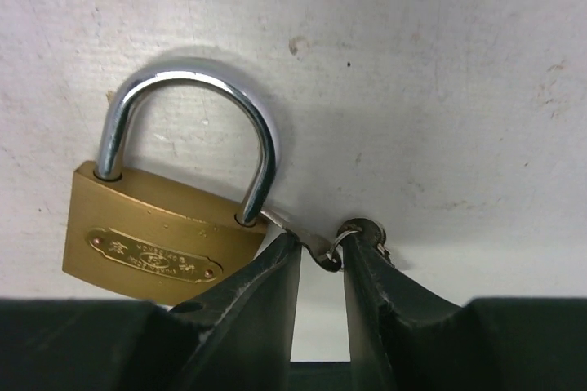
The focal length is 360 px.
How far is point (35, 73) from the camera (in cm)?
10.7
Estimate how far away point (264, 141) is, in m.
0.12
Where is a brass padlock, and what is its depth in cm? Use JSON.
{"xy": [160, 237], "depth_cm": 12.8}
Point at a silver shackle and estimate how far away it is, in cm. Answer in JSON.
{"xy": [184, 69], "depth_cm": 10.4}
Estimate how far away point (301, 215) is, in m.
0.15
